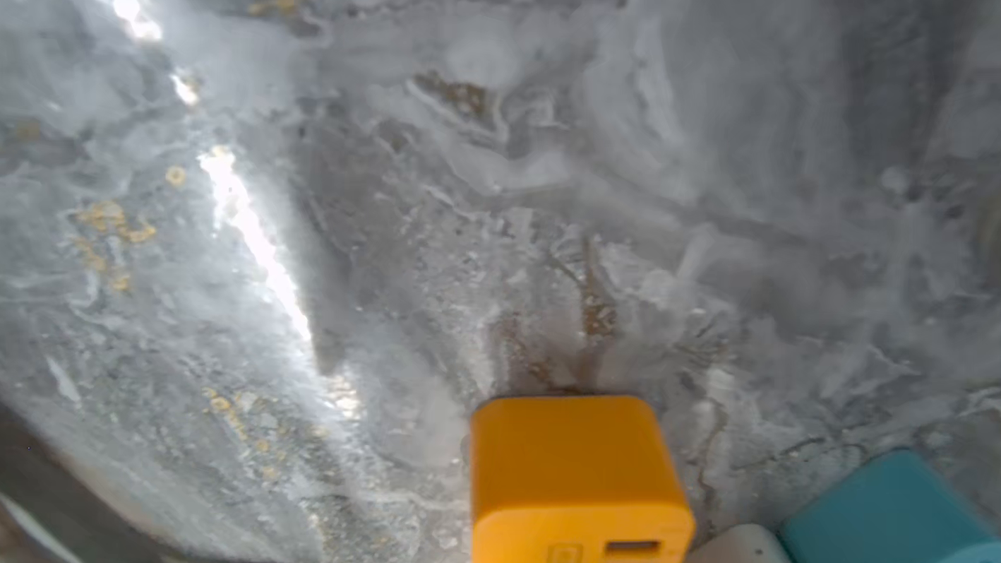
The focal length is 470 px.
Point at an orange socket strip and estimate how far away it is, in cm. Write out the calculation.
Pixel: (584, 523)
Opposite edges: (473, 534), (693, 530)
Size in pixels = sqrt((693 - 473)**2 + (534 - 530)**2) = 220 px
Actual size ~ 4.7 cm
Depth = focal length * actual size / size in pixels = 470 * 4.7 / 220 = 10.0 cm
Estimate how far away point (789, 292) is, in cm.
11.3
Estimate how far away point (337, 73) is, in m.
0.079
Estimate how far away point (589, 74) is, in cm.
8.3
